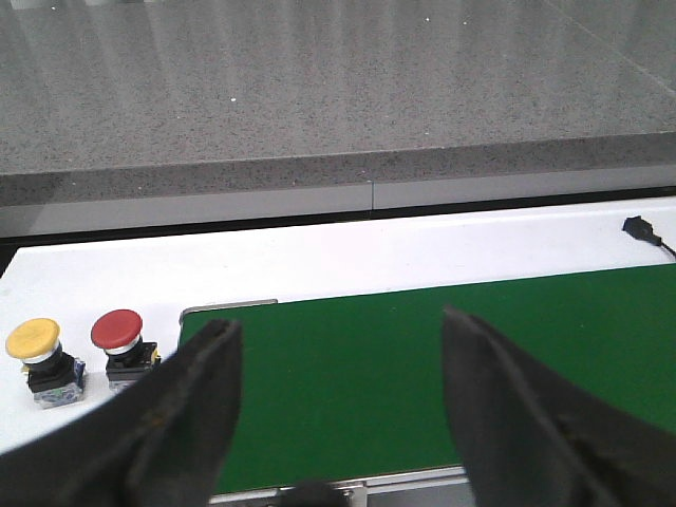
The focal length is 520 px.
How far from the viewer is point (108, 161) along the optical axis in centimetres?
56.5

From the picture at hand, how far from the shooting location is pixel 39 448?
66mm

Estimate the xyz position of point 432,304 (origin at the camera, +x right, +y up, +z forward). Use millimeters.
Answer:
(76, -61, 421)

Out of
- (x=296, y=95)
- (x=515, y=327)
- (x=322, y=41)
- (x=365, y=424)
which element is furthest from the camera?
(x=322, y=41)

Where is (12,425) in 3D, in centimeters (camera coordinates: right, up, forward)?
(-27.2, -16.2, 43.4)

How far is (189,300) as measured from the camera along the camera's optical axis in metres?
0.531

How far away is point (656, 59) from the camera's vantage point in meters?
0.724

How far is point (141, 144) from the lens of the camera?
1.940 ft

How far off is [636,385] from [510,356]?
32.8 centimetres

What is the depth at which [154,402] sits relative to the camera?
77 mm

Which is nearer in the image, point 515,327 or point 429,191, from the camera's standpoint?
point 515,327

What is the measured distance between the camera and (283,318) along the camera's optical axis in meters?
0.416

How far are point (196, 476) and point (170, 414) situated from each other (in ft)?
0.053

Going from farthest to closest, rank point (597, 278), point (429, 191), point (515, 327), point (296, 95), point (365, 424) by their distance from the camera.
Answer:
point (296, 95) > point (429, 191) > point (597, 278) > point (515, 327) > point (365, 424)

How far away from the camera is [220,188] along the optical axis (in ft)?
1.906

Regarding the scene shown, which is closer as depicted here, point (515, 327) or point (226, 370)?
point (226, 370)

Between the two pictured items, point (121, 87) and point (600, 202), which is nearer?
point (600, 202)

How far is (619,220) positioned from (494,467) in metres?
0.598

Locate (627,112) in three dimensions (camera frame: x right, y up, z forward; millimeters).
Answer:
(335, 136, 606)

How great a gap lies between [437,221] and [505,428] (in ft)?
1.776

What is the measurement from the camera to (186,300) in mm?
531

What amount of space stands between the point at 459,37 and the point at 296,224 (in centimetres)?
42.5

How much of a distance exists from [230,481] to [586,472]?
296 millimetres
